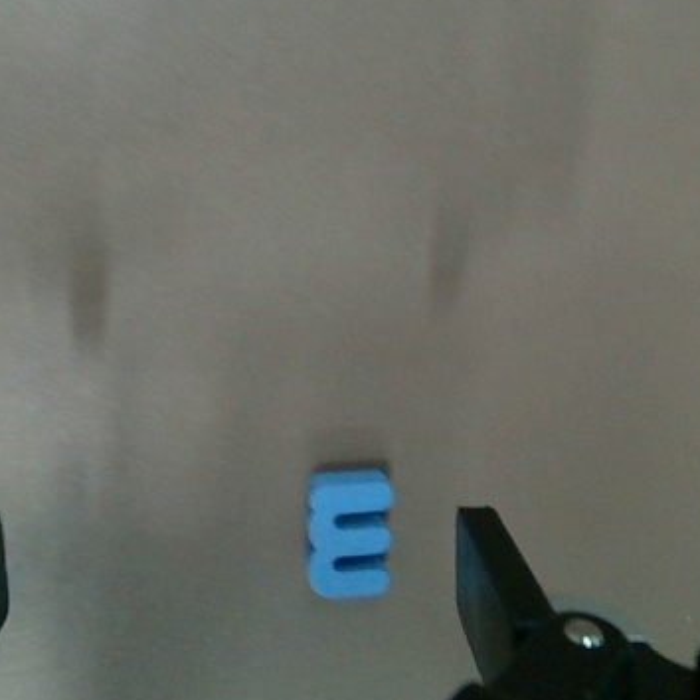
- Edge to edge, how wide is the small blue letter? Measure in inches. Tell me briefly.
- 0.9 inches wide.
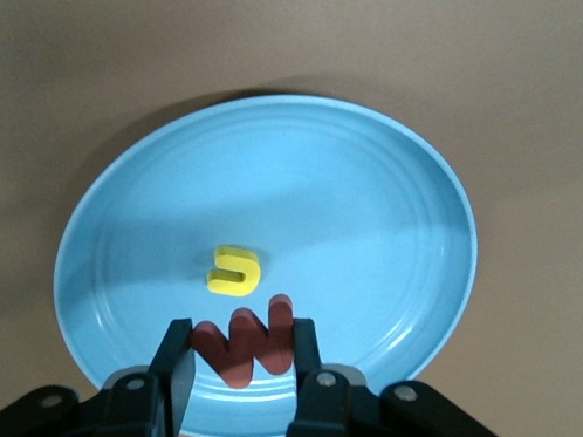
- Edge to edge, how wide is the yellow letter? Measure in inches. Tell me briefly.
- 0.9 inches wide.
